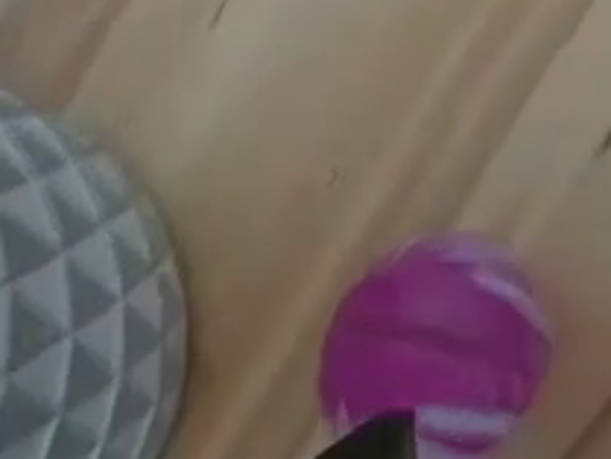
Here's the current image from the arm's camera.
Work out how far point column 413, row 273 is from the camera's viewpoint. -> 7.8 in
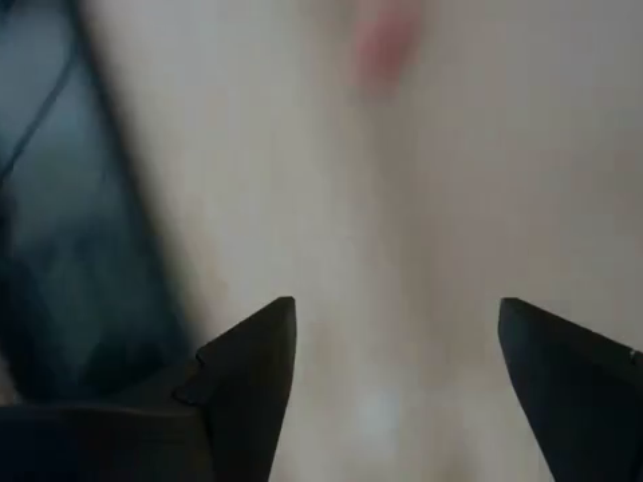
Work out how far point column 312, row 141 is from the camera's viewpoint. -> 9.4 in
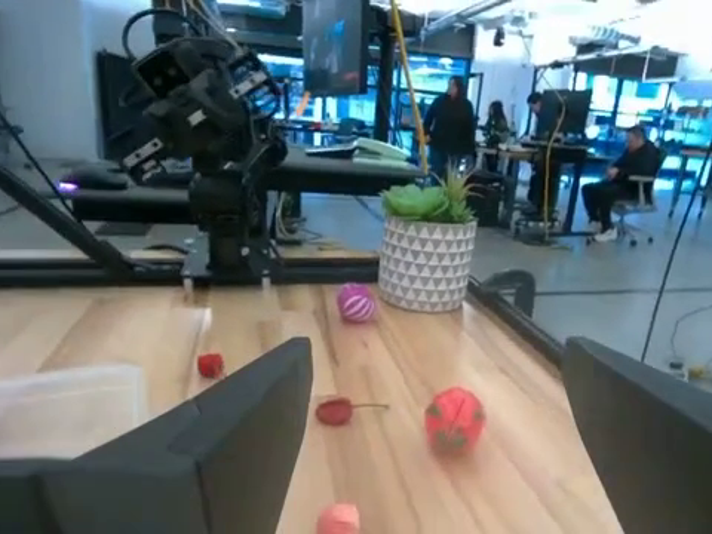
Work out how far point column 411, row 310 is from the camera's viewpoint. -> 26.3 in
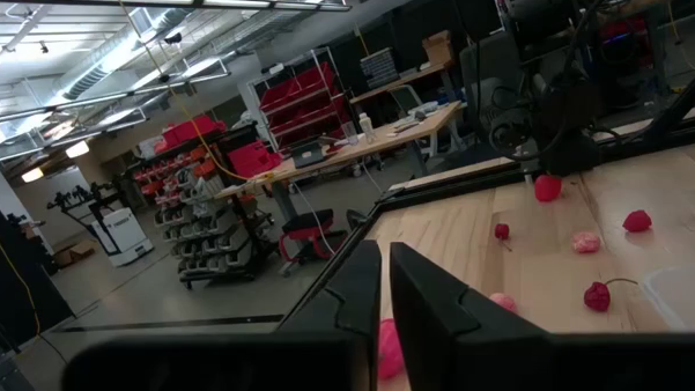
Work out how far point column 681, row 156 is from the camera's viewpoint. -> 21.8 in
